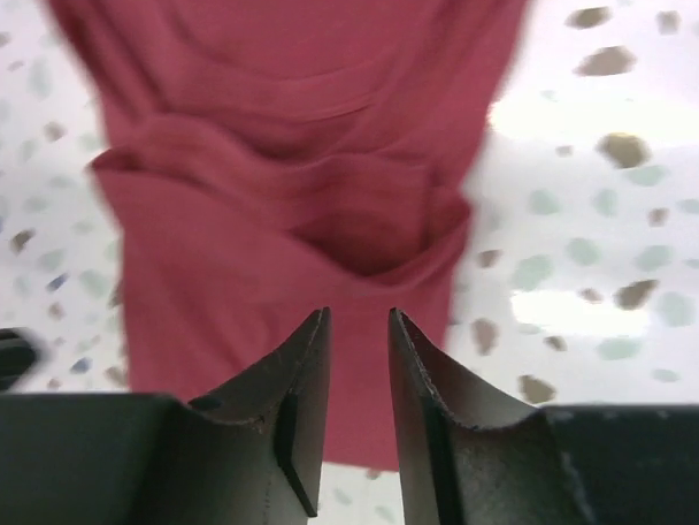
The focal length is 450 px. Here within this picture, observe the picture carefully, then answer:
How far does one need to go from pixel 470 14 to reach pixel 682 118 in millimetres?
103

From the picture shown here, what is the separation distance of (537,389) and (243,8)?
0.245m

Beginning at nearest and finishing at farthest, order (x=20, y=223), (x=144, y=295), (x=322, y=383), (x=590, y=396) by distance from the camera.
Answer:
(x=322, y=383)
(x=590, y=396)
(x=144, y=295)
(x=20, y=223)

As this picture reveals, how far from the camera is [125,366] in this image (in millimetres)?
283

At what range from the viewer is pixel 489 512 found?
0.148 feet

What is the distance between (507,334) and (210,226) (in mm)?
163

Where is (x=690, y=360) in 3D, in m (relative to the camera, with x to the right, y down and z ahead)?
(0.168, 0.049, 0.216)

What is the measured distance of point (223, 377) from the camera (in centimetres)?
25.2

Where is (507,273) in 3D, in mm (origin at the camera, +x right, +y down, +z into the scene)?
(80, 6, 225)

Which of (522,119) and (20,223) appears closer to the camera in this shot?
(522,119)

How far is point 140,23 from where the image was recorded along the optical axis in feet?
0.763

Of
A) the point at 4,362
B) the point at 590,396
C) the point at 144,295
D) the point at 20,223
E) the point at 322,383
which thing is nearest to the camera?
the point at 322,383

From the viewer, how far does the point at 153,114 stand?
0.234m

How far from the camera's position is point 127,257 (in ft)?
0.838

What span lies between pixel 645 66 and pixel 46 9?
0.290 m

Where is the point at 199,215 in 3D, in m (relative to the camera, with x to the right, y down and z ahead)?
(-0.076, -0.024, 0.233)

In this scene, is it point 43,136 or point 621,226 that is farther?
point 43,136

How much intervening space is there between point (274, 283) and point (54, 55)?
0.578 feet

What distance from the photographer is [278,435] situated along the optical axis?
0.062 metres

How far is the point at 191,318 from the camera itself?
252mm

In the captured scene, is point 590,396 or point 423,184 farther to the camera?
point 590,396

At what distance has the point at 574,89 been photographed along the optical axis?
0.199 meters

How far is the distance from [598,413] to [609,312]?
21.7 centimetres
